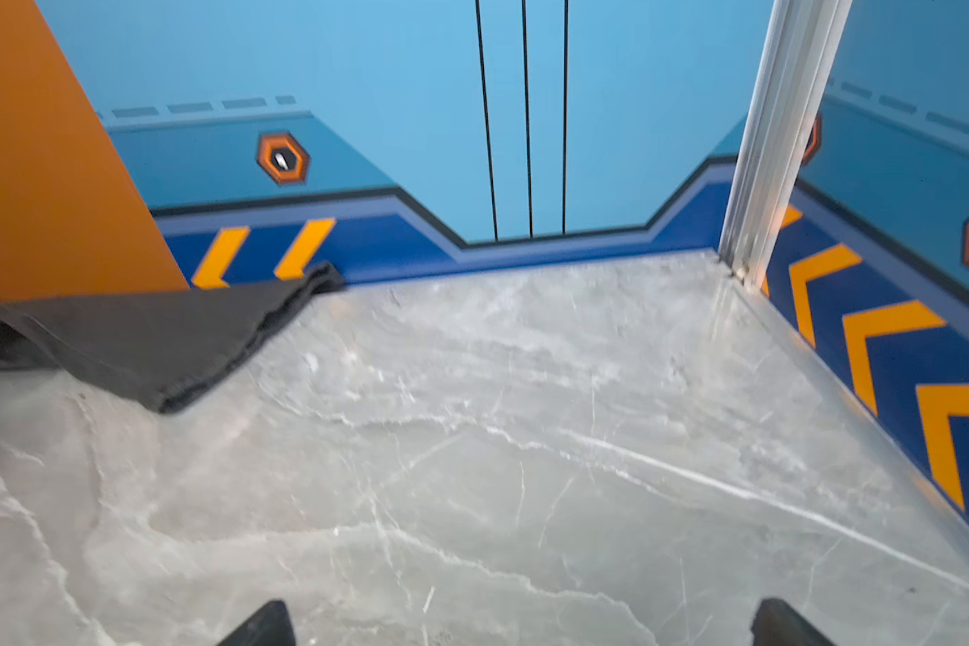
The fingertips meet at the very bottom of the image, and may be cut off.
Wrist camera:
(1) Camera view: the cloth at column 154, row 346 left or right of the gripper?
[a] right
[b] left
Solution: [b] left
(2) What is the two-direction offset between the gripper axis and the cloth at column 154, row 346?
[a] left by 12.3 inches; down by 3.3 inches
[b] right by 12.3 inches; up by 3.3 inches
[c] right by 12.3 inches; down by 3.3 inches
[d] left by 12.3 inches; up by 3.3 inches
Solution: [a] left by 12.3 inches; down by 3.3 inches
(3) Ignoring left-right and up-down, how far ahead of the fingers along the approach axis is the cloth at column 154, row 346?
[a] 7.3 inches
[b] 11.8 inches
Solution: [b] 11.8 inches
